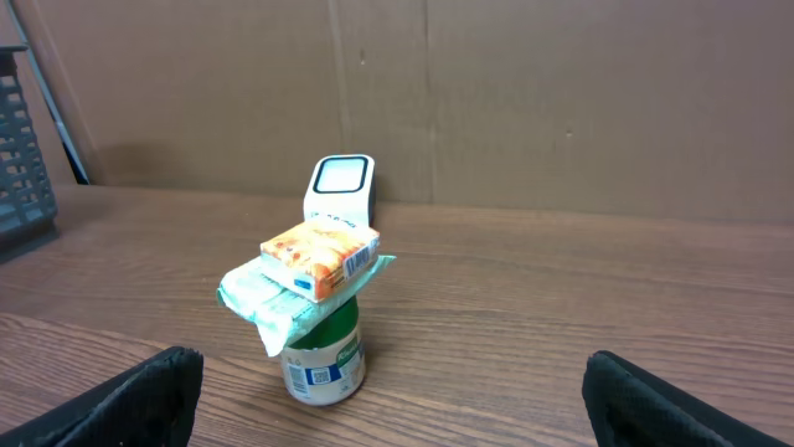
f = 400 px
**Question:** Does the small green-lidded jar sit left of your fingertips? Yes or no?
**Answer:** yes

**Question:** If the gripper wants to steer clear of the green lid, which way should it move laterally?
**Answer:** right

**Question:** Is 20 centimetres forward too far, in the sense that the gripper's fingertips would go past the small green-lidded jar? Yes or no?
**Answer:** yes

